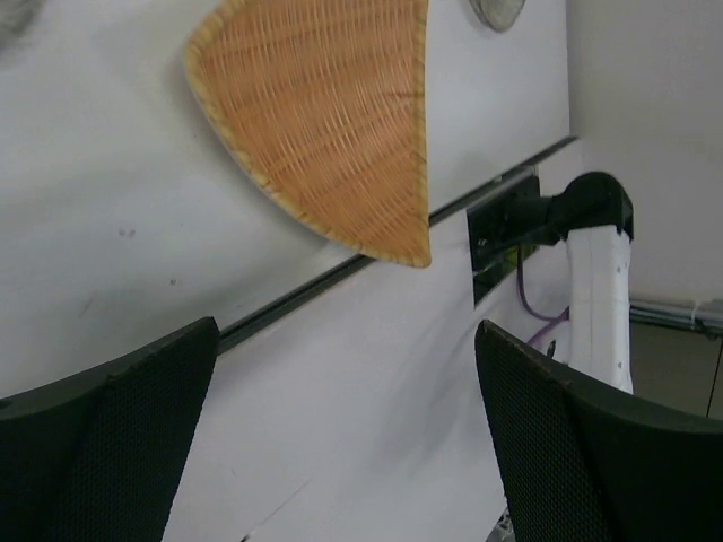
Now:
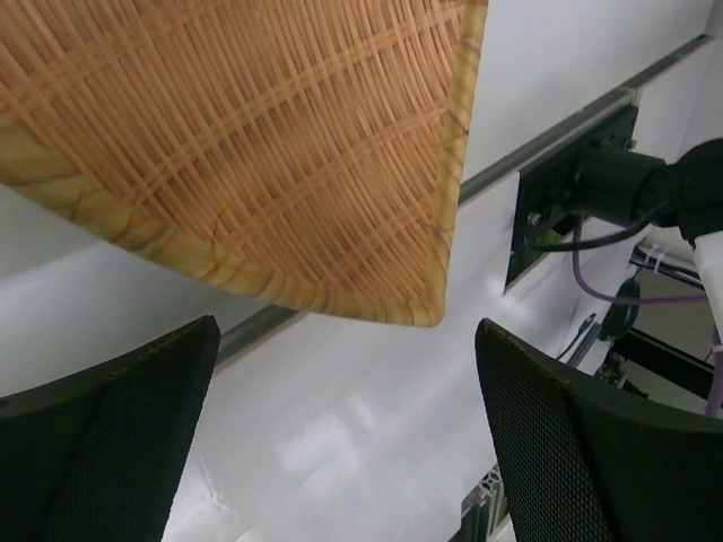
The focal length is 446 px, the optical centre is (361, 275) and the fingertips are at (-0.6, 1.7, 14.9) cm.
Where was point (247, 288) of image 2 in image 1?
[319, 229]
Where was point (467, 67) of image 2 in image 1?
[419, 127]
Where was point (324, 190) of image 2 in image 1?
[350, 193]
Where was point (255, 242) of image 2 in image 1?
[319, 211]
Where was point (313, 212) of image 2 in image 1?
[346, 204]
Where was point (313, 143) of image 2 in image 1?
[341, 168]
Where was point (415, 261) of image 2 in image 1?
[408, 233]
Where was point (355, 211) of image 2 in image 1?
[368, 205]
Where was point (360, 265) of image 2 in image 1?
[376, 234]
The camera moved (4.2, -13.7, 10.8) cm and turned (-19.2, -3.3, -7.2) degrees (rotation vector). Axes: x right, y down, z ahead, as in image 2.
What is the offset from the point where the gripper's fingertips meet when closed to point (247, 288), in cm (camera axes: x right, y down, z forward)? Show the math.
Match in image 1: (319, 229)
Lens distortion: small
Without the rotation = (319, 229) rotated by (19.2, 3.3, 7.2) degrees = (359, 63)
Disparity in y = 63 - 288 = -225 px
Pixels from centre = 63 - 275 = -212 px
Depth = (focal length × move down - pixels from centre × move ahead) / disparity = (446 × (-13.7) - (-212) × 10.8) / (-225) = (-6110.2 - (-2289.6)) / (-225) = -3820.6 / (-225) = 17.0 cm
Right of the camera = (x - centre x) × depth / focal length = (247 - 361) × 17.0 / 446 = -4.3 cm
Down from the camera = (y - centre y) × depth / focal length = (288 - 275) × 17.0 / 446 = 0.5 cm
Offset = (right, down, depth) - fingertips = (-4.3, 0.5, 17.0) - (-0.6, 1.7, 14.9) = (-3.7, -1.2, 2.1) cm
Would closing now pinch that exact spot? no
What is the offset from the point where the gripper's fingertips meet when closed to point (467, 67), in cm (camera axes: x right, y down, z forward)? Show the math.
Match in image 1: (419, 127)
Lens distortion: small
Without the rotation = (419, 127) rotated by (19.2, 3.3, 7.2) degrees = (492, -58)
Disparity in y = -58 - 67 = -125 px
Pixels from centre = -58 - 275 = -333 px
Depth = (focal length × move down - pixels from centre × move ahead) / disparity = (446 × (-13.7) - (-333) × 10.8) / (-125) = (-6110.2 - (-3596.4)) / (-125) = -2513.8 / (-125) = 20.1 cm
Right of the camera = (x - centre x) × depth / focal length = (467 - 361) × 20.1 / 446 = 4.8 cm
Down from the camera = (y - centre y) × depth / focal length = (67 - 275) × 20.1 / 446 = -9.4 cm
Offset = (right, down, depth) - fingertips = (4.8, -9.4, 20.1) - (-0.6, 1.7, 14.9) = (5.4, -11.1, 5.2) cm
Would closing now pinch that exact spot? no
